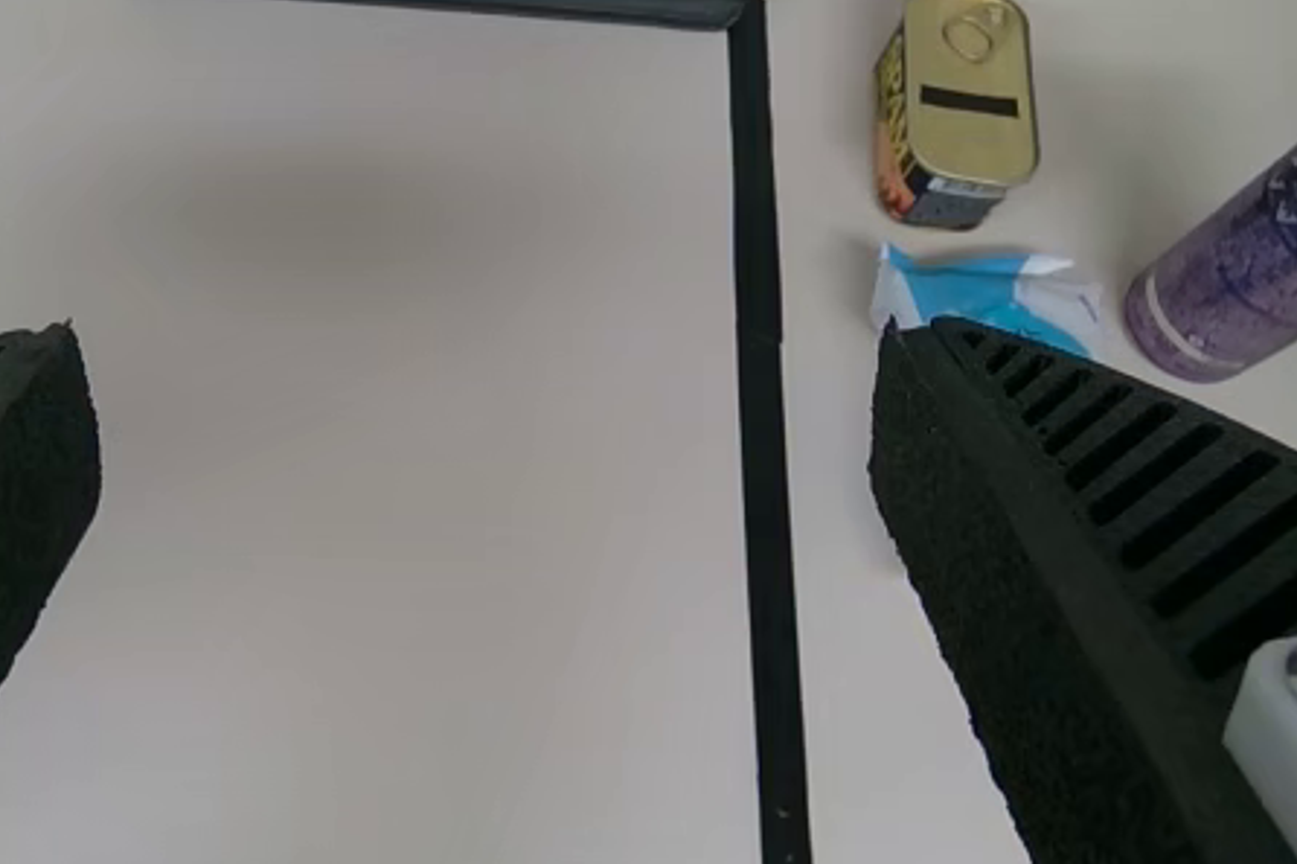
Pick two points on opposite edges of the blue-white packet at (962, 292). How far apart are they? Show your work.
Real size ≈ 8.5 cm
Endpoints: (875, 281), (1100, 310)
Apparent size = sqrt((1100 - 875)^2 + (310 - 281)^2) = 227 px
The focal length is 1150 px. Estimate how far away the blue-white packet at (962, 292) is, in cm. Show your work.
Depth = focal length * real size / apparent size = 1150 * 8.5 / 227 = 43.1 cm
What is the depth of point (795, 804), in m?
0.40
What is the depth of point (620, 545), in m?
0.43
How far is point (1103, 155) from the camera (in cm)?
52.5
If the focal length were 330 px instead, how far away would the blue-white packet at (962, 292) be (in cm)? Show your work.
Depth = focal length * real size / apparent size = 330 * 8.5 / 227 = 12.4 cm
